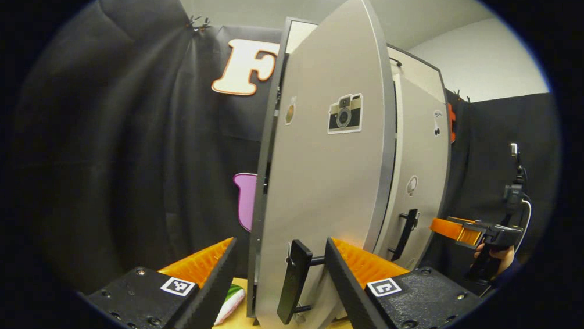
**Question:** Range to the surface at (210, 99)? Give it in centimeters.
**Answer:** 60.1 centimeters

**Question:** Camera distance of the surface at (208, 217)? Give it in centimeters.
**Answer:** 62.8 centimeters

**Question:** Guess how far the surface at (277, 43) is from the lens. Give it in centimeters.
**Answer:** 62.5 centimeters

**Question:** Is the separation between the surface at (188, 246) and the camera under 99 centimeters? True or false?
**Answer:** true

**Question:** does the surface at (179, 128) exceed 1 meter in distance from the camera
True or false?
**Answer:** false

